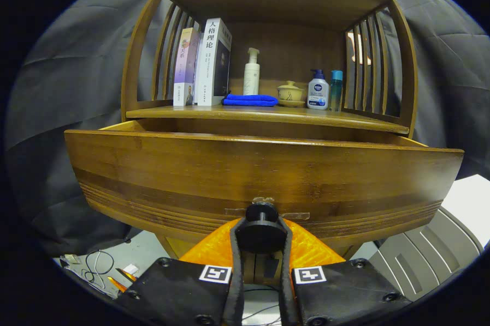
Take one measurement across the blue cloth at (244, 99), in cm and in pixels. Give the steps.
Actual size ≈ 13.4 cm
Opposite edges: (223, 99), (277, 101)
Size in pixels = sqrt((277 - 223)^2 + (101 - 99)^2) = 54 px
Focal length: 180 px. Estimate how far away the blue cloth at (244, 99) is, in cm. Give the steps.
Distance = focal length * actual size / size in pixels = 180 * 13.4 / 54 = 44.7 cm
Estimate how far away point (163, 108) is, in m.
0.301
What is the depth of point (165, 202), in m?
0.146
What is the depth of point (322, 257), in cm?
8.0
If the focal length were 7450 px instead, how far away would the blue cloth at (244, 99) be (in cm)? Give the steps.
Distance = focal length * actual size / size in pixels = 7450 * 13.4 / 54 = 1848.7 cm
